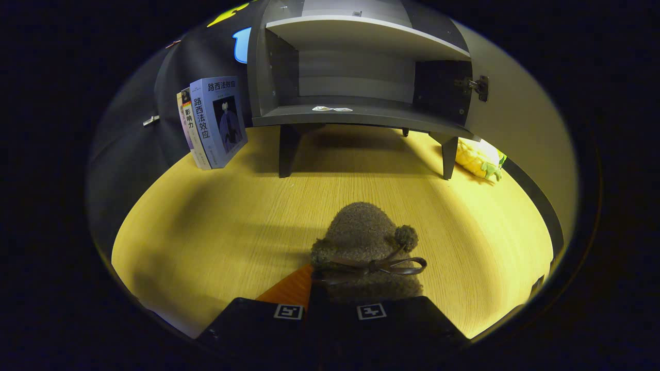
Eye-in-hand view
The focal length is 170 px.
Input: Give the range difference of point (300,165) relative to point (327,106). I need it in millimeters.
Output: roughly 34mm
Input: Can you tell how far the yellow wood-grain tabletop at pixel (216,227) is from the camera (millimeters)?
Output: roughly 75mm
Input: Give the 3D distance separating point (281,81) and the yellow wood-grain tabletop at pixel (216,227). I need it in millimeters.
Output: roughly 119mm
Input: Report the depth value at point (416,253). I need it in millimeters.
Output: roughly 67mm
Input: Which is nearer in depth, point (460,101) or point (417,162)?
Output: point (460,101)
